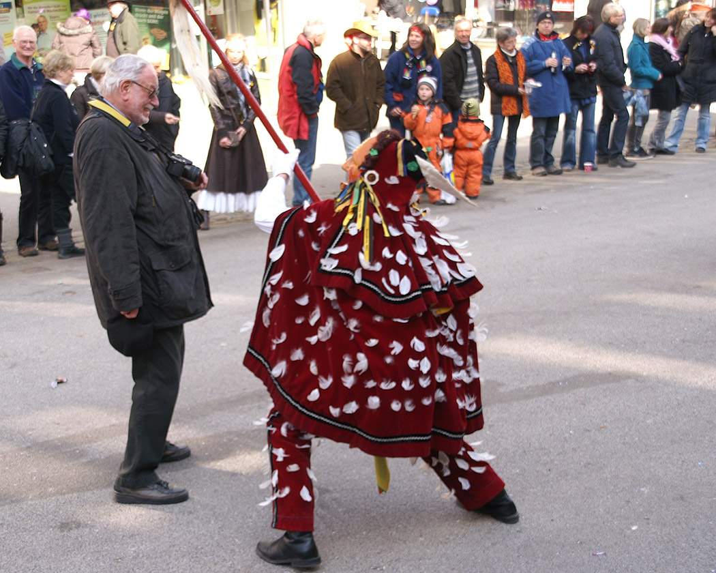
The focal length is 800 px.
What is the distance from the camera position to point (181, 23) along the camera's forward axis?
3547 millimetres

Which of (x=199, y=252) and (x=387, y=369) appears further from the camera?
(x=199, y=252)

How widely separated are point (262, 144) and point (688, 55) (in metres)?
6.68

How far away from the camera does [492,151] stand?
10523 millimetres

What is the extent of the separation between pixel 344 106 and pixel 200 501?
6366 millimetres

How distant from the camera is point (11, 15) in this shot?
1436cm

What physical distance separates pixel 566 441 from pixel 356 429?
5.16 feet

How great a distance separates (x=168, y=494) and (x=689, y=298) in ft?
14.3

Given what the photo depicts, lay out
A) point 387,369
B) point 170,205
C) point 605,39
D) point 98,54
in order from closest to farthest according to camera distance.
point 387,369 < point 170,205 < point 605,39 < point 98,54

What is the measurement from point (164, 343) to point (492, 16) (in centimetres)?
1755

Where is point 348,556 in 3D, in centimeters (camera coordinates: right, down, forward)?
(-4, 108, 321)

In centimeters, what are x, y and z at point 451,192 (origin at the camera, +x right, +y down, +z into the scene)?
(36, -36, 306)

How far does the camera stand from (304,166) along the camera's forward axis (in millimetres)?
8961

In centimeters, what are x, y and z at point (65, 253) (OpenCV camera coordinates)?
(-277, -31, 758)

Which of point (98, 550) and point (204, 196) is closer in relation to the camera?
point (98, 550)

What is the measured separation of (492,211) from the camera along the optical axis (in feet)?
30.1

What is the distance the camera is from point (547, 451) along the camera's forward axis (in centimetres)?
401

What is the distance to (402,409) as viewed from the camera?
9.70 ft

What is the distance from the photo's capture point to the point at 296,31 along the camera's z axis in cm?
1565

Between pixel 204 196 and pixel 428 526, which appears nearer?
pixel 428 526

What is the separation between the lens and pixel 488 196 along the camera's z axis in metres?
9.92

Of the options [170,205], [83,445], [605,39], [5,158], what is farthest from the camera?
[605,39]

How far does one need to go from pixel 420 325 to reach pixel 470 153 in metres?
6.75
